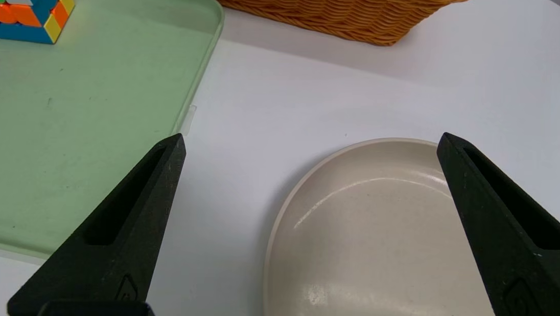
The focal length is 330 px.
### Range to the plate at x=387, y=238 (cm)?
~23.5cm.

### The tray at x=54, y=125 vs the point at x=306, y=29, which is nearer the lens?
The tray at x=54, y=125.

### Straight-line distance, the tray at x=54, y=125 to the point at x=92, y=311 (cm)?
~24.3cm.

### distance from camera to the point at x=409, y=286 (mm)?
~220mm.

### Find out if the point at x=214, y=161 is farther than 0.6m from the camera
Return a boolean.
False

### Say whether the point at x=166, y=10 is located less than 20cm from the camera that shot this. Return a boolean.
False

